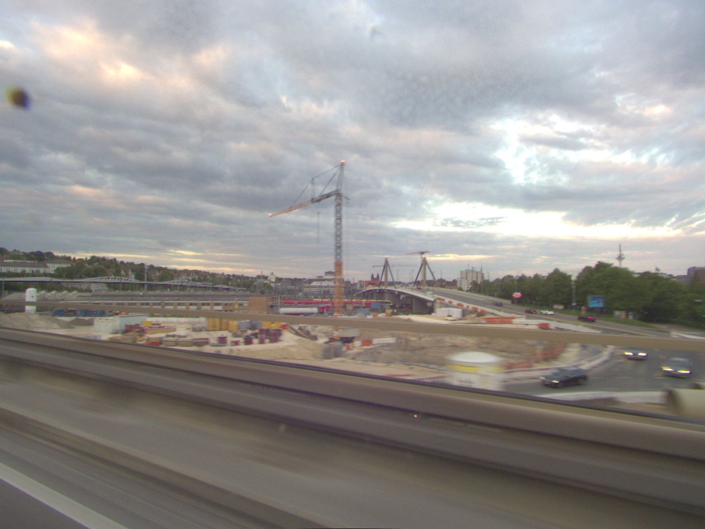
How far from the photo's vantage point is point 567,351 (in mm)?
62411

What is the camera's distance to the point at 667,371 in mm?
47460

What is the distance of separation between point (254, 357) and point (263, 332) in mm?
5913

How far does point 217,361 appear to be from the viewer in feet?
191

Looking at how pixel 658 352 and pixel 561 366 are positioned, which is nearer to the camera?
pixel 561 366

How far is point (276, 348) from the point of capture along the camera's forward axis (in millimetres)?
63051

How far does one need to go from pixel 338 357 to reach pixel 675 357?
43702mm

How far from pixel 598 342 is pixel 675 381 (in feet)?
85.2

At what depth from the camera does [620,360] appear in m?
54.3

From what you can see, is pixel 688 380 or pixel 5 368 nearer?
pixel 5 368

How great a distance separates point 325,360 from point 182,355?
65.4 ft

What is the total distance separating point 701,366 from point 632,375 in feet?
37.4

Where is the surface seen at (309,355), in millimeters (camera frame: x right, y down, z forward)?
(-6494, 13020, 64020)

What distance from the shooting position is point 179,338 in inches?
2484

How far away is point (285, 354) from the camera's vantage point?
6271cm

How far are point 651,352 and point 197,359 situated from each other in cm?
6168

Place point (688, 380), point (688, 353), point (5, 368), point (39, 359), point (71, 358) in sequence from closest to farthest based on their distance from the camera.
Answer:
1. point (71, 358)
2. point (39, 359)
3. point (5, 368)
4. point (688, 380)
5. point (688, 353)

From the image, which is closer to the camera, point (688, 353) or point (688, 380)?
point (688, 380)

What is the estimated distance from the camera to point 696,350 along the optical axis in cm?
5964

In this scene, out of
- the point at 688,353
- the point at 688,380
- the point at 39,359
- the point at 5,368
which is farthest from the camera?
the point at 688,353

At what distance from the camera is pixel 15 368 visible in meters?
5.59

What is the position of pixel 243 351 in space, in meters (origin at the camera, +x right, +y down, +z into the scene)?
(-15.39, 11.82, 60.53)

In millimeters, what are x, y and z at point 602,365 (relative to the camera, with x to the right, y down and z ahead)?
(29413, 11461, 51297)
